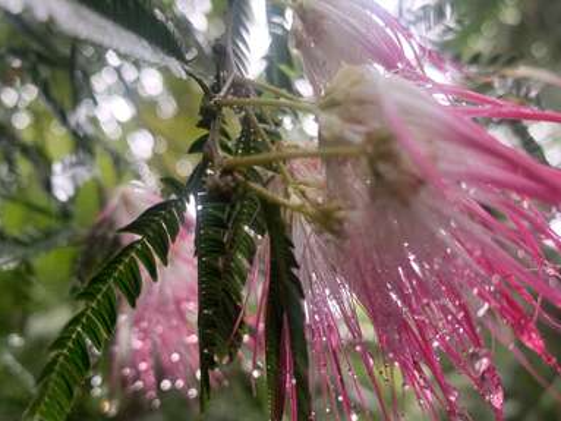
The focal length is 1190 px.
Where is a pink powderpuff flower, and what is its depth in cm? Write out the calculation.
Pixel: (158, 313)
Opposite edges: (148, 188), (158, 402)
Size in pixels = √((158 - 148)² + (402 - 188)²) = 214 px
Real size ≈ 4.4 cm
Depth = focal length × real size / size in pixels = 1190 × 4.4 / 214 = 24.5 cm
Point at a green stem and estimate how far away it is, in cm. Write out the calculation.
Pixel: (293, 156)
Opposite edges: (221, 165), (365, 148)
Size in pixels = √((365 - 221)² + (165 - 148)²) = 145 px
Real size ≈ 1.8 cm
Depth = focal length × real size / size in pixels = 1190 × 1.8 / 145 = 14.8 cm
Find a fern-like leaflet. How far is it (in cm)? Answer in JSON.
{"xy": [95, 324], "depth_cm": 15.7}
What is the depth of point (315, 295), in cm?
17.3
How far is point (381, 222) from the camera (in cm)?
14.7
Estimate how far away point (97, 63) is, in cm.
28.1
